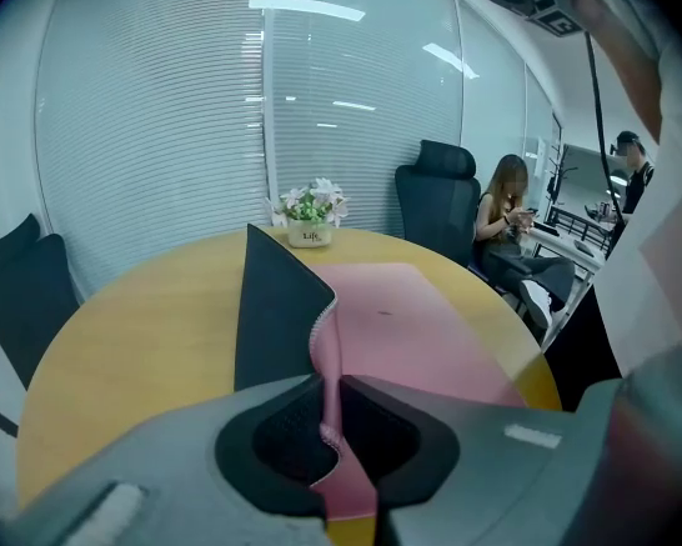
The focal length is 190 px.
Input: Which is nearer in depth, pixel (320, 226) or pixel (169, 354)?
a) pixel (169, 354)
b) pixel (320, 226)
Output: a)
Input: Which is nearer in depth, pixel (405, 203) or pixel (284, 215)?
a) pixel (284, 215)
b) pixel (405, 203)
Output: a)
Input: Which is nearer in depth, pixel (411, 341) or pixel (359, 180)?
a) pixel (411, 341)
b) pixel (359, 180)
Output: a)
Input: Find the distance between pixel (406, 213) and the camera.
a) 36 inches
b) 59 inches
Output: a)
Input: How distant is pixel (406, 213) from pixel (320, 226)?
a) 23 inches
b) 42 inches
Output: a)
